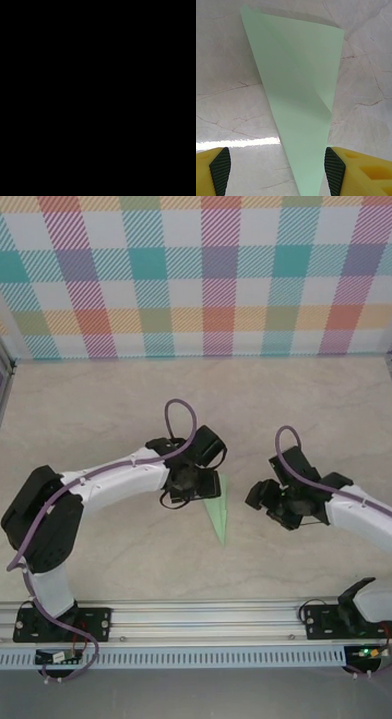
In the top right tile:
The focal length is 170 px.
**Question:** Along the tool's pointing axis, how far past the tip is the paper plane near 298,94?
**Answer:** Around 0.066 meters to go.

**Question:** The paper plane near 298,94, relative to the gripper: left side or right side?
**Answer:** I'm going with right.

